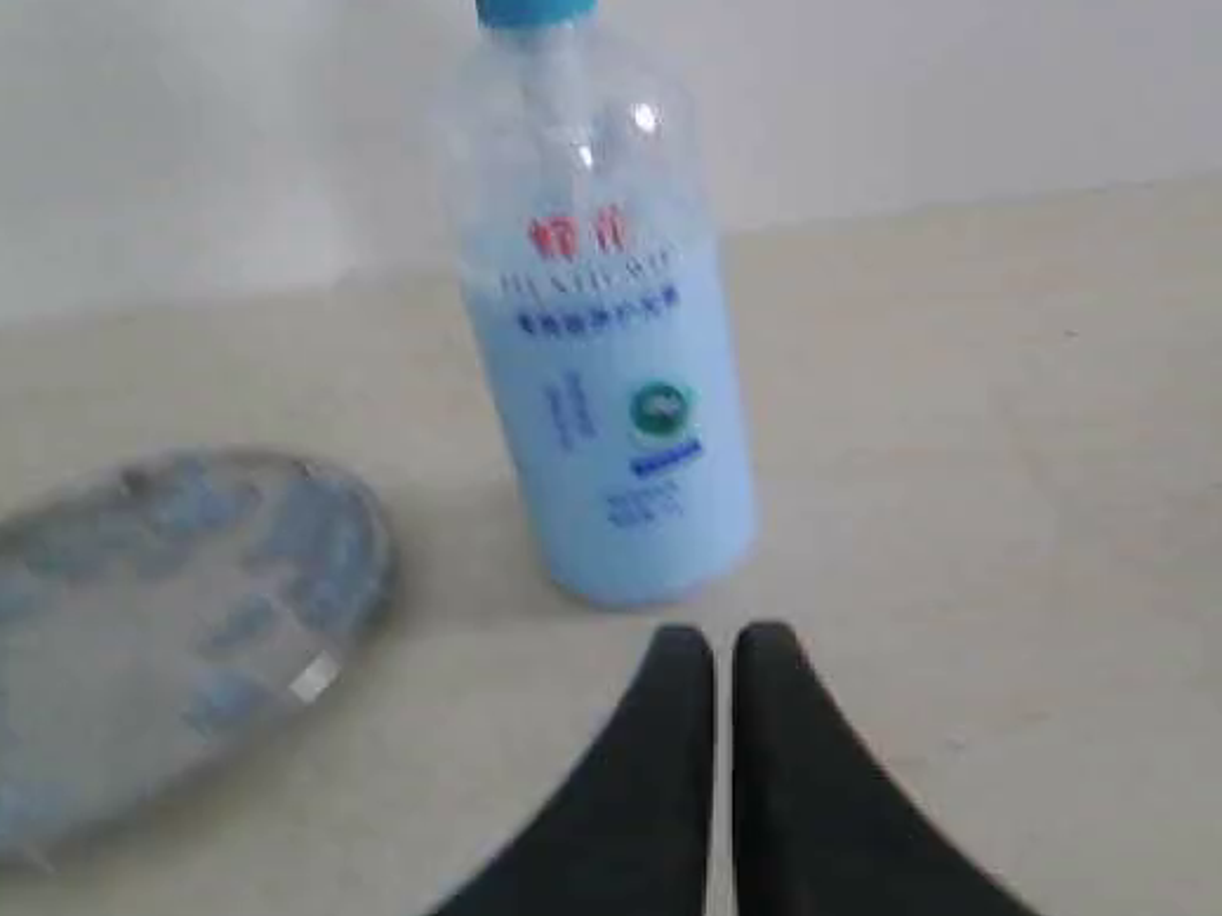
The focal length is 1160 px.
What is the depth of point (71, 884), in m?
0.360
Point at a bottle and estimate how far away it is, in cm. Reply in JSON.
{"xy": [603, 361], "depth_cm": 36.2}
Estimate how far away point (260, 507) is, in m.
0.512
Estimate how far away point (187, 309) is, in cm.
73.5
